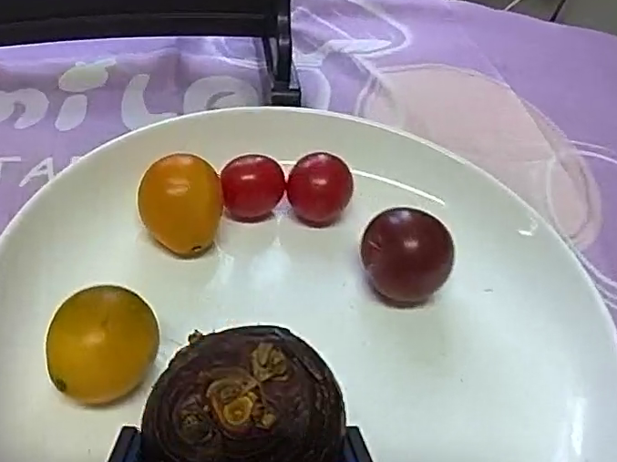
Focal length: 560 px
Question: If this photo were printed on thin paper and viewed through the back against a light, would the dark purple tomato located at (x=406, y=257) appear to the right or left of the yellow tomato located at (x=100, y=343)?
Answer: Left.

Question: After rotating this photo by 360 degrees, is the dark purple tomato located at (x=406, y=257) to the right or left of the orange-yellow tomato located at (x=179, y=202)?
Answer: Right.

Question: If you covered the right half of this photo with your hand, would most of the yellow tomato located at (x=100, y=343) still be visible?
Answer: Yes.

